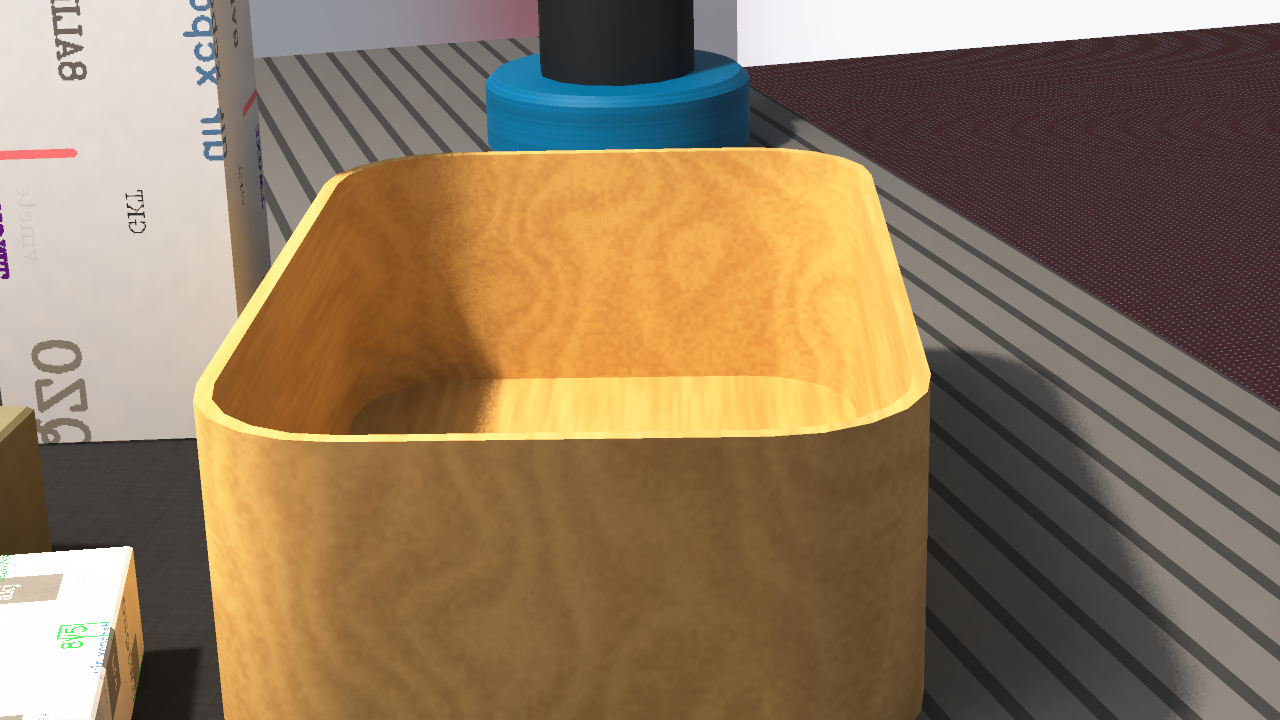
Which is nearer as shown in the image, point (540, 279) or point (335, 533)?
point (335, 533)

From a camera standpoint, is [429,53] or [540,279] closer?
[540,279]

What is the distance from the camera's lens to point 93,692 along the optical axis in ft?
1.42

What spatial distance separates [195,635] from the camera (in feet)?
1.71

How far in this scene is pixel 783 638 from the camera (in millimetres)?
444

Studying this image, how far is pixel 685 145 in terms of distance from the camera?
92.6 centimetres

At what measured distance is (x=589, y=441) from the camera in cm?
43.0

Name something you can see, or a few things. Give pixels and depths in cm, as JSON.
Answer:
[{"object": "bin", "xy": [574, 520], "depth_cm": 43.6}]

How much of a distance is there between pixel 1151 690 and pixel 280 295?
230mm

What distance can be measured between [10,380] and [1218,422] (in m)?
0.35

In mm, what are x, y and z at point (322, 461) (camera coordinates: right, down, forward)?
(-64, 20, 433)

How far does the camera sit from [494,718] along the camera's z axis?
1.480ft

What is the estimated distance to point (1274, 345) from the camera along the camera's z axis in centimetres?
329.3

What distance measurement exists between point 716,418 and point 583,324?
0.190 feet

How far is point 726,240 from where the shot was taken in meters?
0.66

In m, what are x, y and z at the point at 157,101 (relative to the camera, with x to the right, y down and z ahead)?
(-0.136, -0.073, 0.608)

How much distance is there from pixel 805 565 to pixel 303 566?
0.336ft

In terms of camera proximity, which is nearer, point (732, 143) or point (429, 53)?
point (732, 143)
